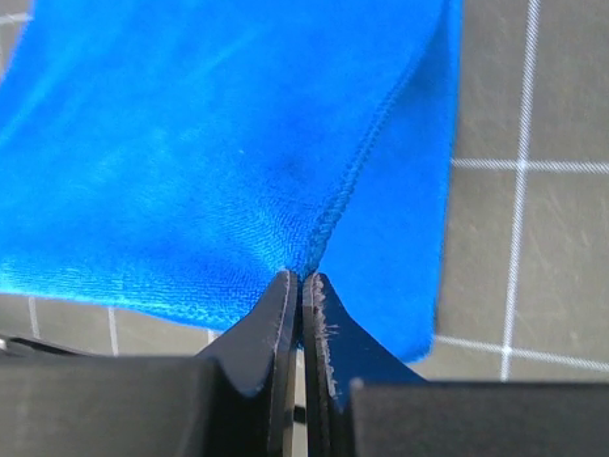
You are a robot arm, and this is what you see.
Is point (198, 32) farther from the camera than point (72, 347)? Answer: No
Quick one: depth of point (422, 330)? Answer: Around 31.4 cm
Looking at this photo, what's the depth of point (156, 39)? Answer: Around 31.9 cm
Say the depth of point (398, 304). Answer: Around 31.4 cm
i need the depth for point (73, 330) Answer: Around 46.9 cm
